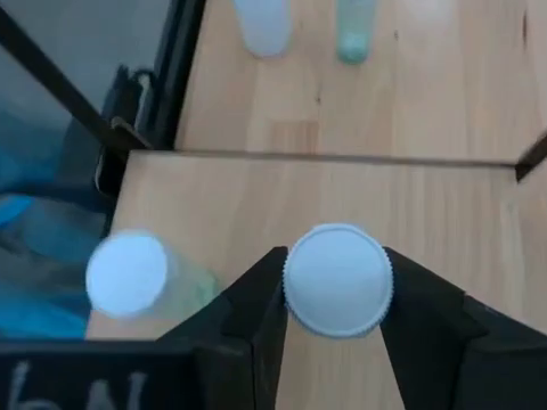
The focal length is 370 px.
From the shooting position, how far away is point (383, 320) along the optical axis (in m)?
0.093

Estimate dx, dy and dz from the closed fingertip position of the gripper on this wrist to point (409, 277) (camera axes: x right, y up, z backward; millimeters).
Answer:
(14, 1, 22)

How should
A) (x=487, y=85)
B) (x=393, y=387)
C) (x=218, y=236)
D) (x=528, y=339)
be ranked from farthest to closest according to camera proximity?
1. (x=487, y=85)
2. (x=218, y=236)
3. (x=393, y=387)
4. (x=528, y=339)

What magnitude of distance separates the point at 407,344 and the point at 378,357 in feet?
0.272

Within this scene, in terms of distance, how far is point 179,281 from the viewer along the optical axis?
0.128 m

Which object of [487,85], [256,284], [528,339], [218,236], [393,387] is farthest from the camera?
[487,85]

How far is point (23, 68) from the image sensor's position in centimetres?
13.8

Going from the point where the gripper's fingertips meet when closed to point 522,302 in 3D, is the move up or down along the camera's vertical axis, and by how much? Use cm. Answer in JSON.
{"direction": "down", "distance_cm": 2.4}

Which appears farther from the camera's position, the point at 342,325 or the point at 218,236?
the point at 218,236

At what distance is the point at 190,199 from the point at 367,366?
0.114m

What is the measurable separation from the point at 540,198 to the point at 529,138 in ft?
0.132

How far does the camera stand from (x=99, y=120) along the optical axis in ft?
0.585

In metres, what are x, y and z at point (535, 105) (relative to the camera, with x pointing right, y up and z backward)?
(0.169, 0.064, -0.225)

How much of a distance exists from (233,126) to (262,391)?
206mm

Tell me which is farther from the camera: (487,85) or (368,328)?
(487,85)

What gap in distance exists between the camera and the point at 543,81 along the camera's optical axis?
0.229 metres

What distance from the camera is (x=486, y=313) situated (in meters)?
0.067

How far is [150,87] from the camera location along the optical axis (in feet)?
0.875

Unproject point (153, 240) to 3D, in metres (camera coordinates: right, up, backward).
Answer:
(-0.037, -0.011, -0.118)

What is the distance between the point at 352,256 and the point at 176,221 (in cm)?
12.0

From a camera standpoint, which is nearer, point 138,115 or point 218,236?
point 218,236

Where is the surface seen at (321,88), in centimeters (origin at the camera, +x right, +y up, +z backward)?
(3.4, 8.1, -25.4)

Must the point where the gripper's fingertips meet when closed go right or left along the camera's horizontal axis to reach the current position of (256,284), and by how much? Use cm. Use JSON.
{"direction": "left", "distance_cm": 2.2}

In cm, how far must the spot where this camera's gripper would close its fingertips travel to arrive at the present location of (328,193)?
7.7

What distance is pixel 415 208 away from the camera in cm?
17.1

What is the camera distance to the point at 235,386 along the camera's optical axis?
0.050m

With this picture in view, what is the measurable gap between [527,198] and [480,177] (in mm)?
64
